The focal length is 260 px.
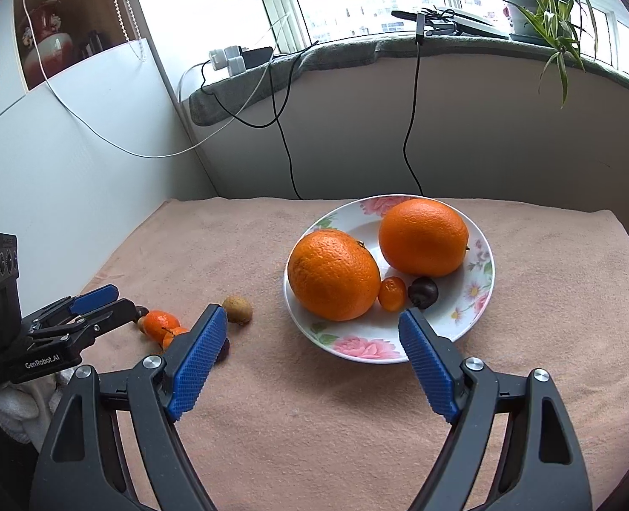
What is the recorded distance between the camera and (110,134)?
1.171ft

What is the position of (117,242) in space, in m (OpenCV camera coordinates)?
(-0.396, -0.020, 0.418)

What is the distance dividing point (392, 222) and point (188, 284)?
25.0cm

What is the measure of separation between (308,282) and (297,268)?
1.3 cm

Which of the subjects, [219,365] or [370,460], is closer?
[370,460]

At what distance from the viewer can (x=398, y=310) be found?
0.658ft

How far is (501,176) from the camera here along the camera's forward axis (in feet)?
1.13

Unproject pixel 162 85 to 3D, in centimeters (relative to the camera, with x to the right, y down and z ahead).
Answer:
(-35.2, -38.6, 43.4)

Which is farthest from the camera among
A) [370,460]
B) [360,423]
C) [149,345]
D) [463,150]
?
[463,150]

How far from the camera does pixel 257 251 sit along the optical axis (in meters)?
0.31

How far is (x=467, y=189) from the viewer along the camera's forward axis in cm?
38.9

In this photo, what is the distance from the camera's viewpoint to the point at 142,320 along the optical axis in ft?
0.81

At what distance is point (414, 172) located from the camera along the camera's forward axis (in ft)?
1.34

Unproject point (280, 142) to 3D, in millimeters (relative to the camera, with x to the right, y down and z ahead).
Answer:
(-65, -214, 463)

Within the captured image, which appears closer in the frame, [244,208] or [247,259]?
[247,259]

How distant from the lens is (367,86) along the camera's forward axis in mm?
335

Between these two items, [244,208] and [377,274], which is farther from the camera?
[244,208]

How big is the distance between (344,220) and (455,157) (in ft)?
0.82

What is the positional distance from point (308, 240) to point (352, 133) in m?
0.30

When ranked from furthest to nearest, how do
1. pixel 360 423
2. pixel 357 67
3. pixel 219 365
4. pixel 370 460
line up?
pixel 357 67
pixel 219 365
pixel 360 423
pixel 370 460

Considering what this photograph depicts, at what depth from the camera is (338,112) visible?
0.38 metres

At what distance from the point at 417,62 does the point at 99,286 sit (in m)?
0.62

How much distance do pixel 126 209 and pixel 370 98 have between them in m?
0.50
